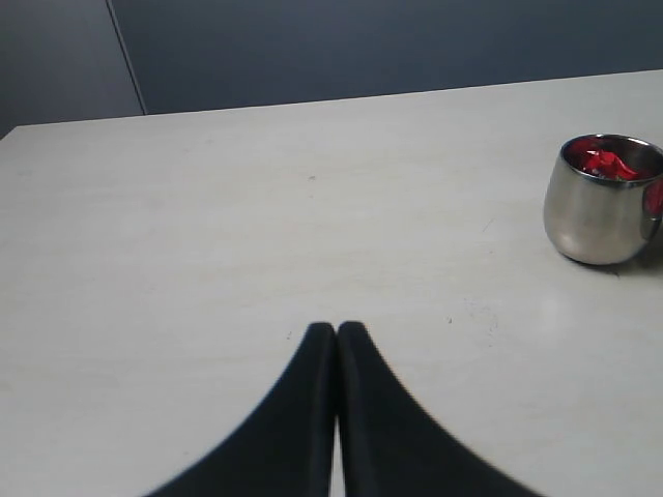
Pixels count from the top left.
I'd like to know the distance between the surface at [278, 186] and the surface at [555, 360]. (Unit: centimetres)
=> approx. 31.3 cm
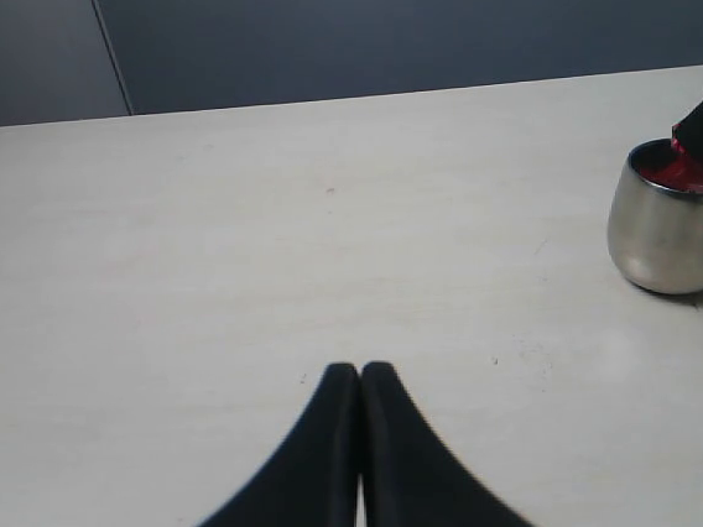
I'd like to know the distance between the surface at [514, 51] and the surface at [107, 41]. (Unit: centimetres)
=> approx. 61.2 cm
